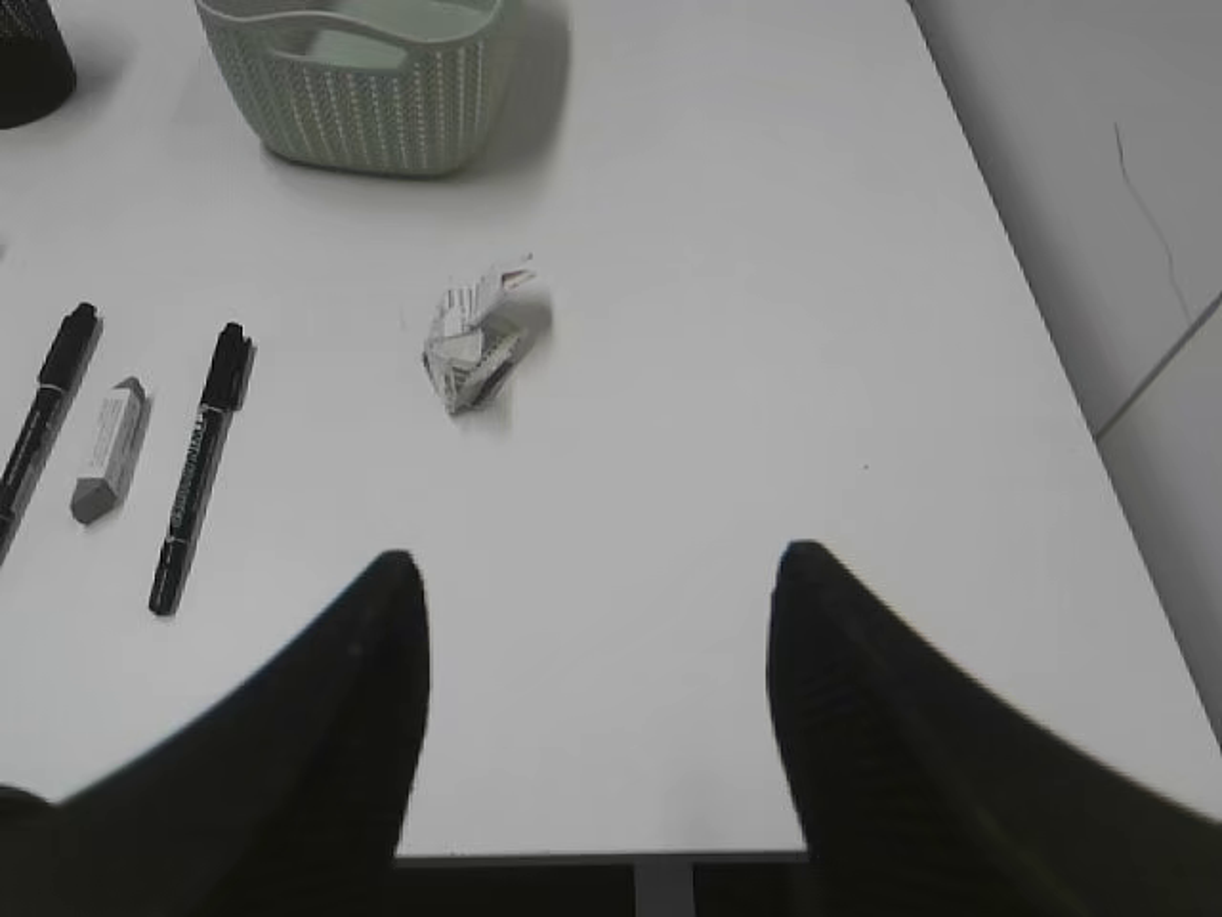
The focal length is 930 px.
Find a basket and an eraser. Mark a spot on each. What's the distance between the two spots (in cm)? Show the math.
Basket: pixel (388, 86), depth ~ 44.6 cm
Eraser: pixel (104, 478), depth ~ 36.2 cm
Difference across the image ~ 20.1 cm
Depth difference = 44.6 - 36.2 = 8.4 cm
Distance = sqrt(difference across the image**2 + depth difference**2) = sqrt(20.1**2 + 8.4**2) = 21.8 cm
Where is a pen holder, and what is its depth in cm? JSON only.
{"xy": [35, 65], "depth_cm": 49.5}
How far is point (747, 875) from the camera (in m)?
0.328
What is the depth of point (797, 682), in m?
0.109
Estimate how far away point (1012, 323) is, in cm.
47.7
